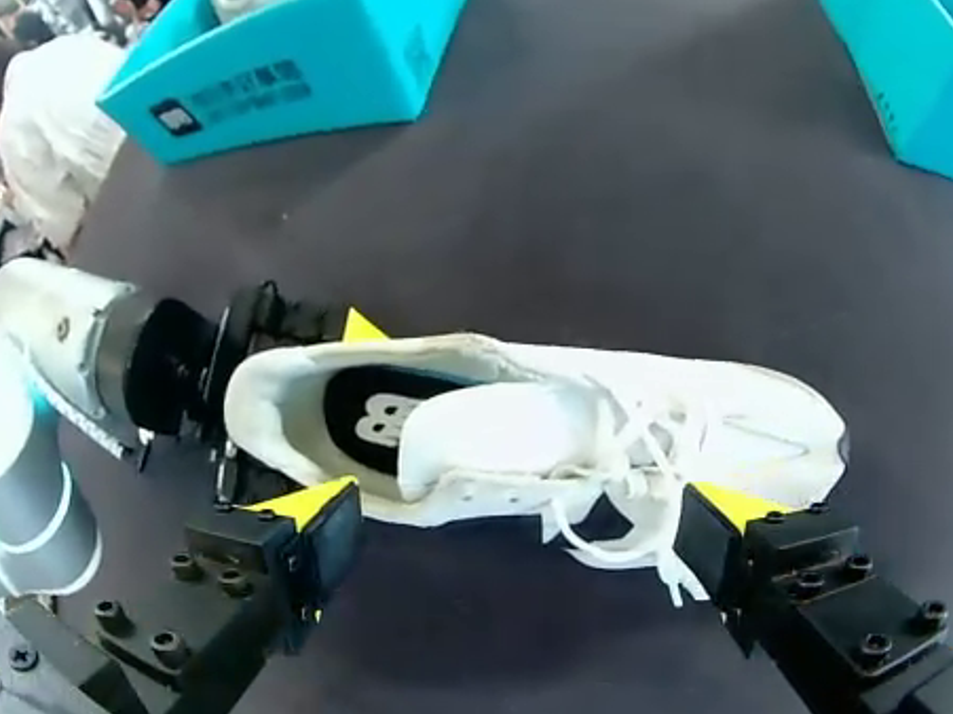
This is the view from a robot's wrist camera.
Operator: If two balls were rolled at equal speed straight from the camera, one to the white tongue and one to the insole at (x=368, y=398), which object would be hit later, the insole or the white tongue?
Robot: the insole
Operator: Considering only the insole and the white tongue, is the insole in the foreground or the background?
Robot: the background
